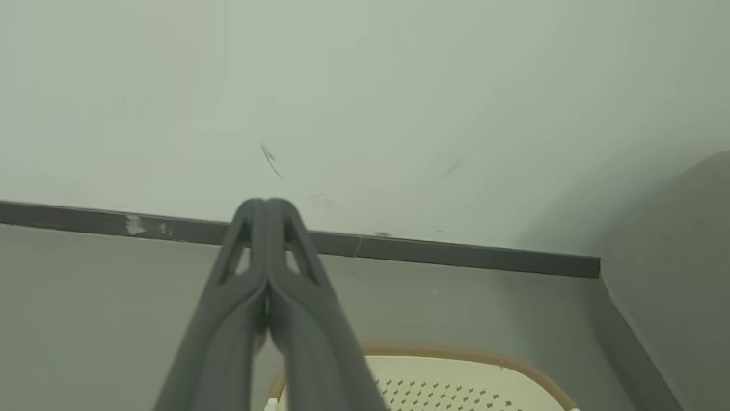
**What's the depth to the spot at pixel column 521, row 65?
a. 84.9 cm b. 58.4 cm**
b

**Work out how far the spot at pixel column 521, row 65 is from the spot at pixel column 363, row 287.
a. 67.8 cm b. 36.8 cm**
b

**What depth does the camera see the spot at pixel column 414, row 238 at?
a. 76.4 cm b. 41.7 cm**
a

